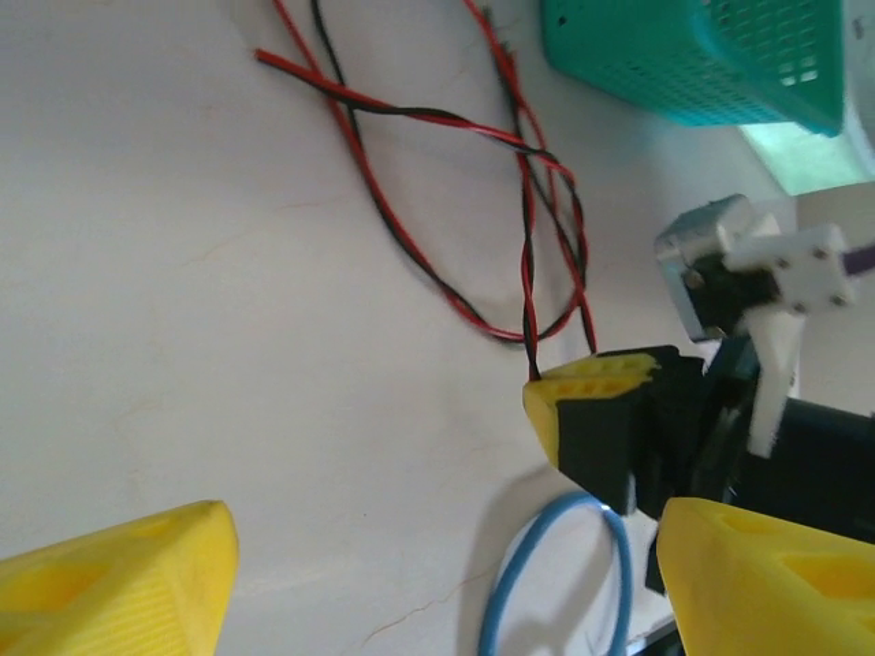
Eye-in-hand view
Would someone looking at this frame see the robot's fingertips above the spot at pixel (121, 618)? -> Yes.
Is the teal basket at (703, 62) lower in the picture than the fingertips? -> No.
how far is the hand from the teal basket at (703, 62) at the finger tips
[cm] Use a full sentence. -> The separation between the fingertips and the teal basket at (703, 62) measures 28 cm.
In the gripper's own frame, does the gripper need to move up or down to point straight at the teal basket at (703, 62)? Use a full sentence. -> For pointing at the teal basket at (703, 62), the required vertical shift in the gripper's frame is up.
